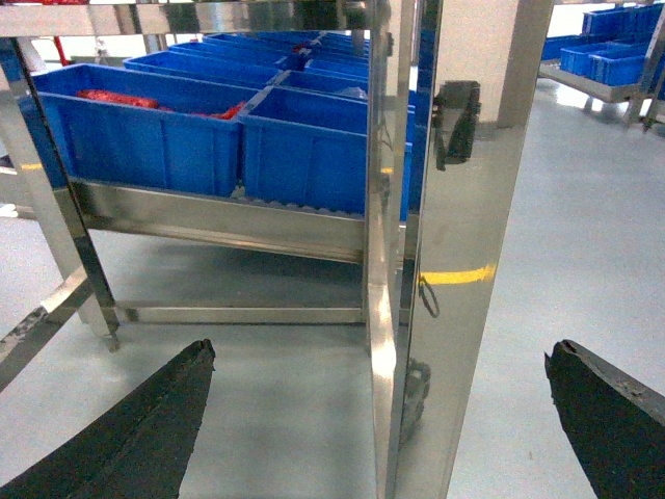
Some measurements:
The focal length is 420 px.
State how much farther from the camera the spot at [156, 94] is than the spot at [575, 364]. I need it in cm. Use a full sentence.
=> Compared with the spot at [575, 364], the spot at [156, 94] is farther from the lens by 98.8 cm.
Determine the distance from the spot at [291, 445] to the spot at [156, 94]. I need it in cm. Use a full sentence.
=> The spot at [291, 445] and the spot at [156, 94] are 91.9 cm apart.
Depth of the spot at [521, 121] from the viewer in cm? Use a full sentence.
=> The z-distance from the camera to the spot at [521, 121] is 16.1 cm.
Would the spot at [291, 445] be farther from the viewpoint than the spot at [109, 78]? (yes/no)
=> No.
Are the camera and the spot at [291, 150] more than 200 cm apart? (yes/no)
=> No.
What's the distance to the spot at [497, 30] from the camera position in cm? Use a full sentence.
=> Relative to the camera, the spot at [497, 30] sits at a depth of 14.1 cm.
